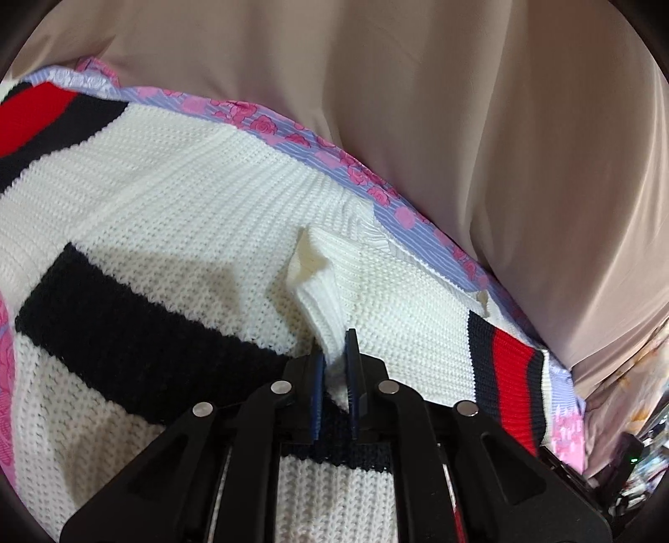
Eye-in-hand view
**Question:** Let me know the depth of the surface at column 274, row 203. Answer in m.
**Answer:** Around 0.153 m.

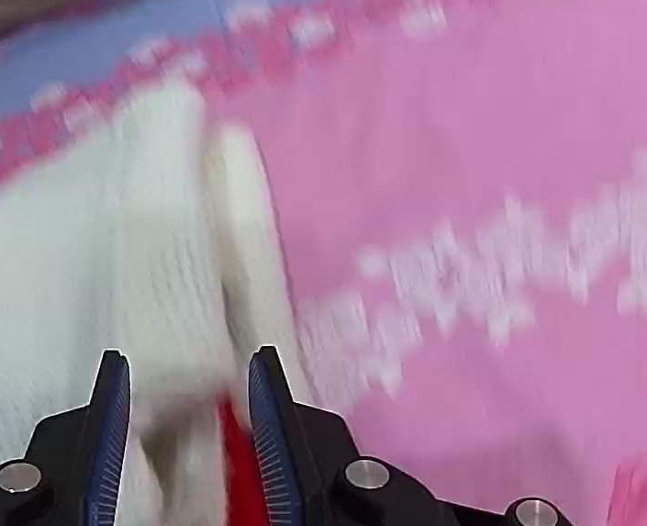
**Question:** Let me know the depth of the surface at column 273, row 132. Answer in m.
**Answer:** Around 0.334 m.

